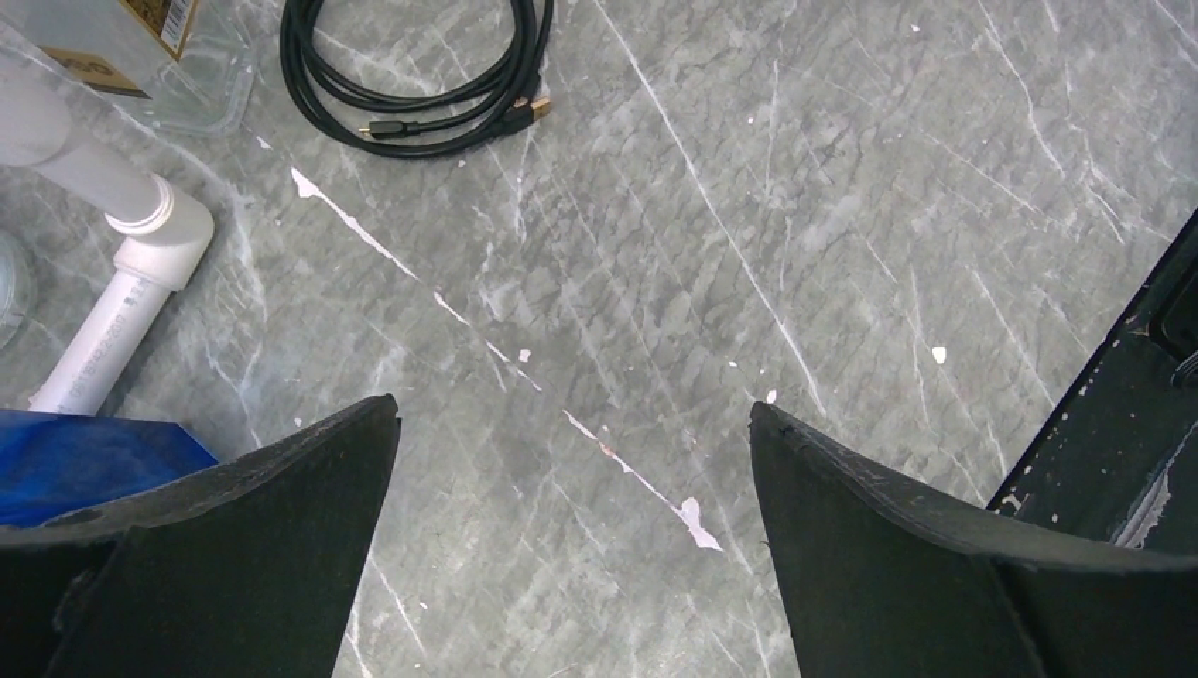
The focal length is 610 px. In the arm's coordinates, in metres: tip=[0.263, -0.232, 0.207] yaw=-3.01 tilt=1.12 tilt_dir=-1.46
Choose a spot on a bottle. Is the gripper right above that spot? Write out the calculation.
Bottle: pixel (156, 52)
Going straight down, the gripper lands at: (566, 454)
Offset right in the image ≈ -0.199 m
Offset up in the image ≈ 0.179 m
Image right, in the arm's axes = (cos(yaw), sin(yaw)) = (cos(-3.01), sin(-3.01)) = (-0.991, -0.131)
Image up, in the arm's axes = (-sin(yaw), cos(yaw)) = (0.131, -0.991)
Move = offset right * image right + offset up * image up = -0.199 * (-0.991, -0.131) + 0.179 * (0.131, -0.991) = (0.221, -0.151) m
New position = tip + move = (0.263, -0.232) + (0.221, -0.151) = (0.484, -0.383) m
Distance to move = sqrt(0.221^2 + (-0.151)^2) = 0.268 m
Lined up (within 0.02 m)? 0.268 >= 0.02, so no
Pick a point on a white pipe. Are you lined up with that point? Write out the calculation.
White pipe: pixel (72, 394)
Going straight down, the gripper lands at: (566, 454)
Offset right in the image ≈ -0.248 m
Offset up in the image ≈ 0.023 m
Image right, in the arm's axes = (cos(yaw), sin(yaw)) = (cos(-3.01), sin(-3.01)) = (-0.991, -0.131)
Image up, in the arm's axes = (-sin(yaw), cos(yaw)) = (0.131, -0.991)
Move = offset right * image right + offset up * image up = -0.248 * (-0.991, -0.131) + 0.023 * (0.131, -0.991) = (0.249, 0.010) m
New position = tip + move = (0.263, -0.232) + (0.249, 0.010) = (0.512, -0.222) m
Distance to move = sqrt(0.249^2 + 0.010^2) = 0.249 m
Lined up (within 0.02 m)? 0.249 >= 0.02, so no
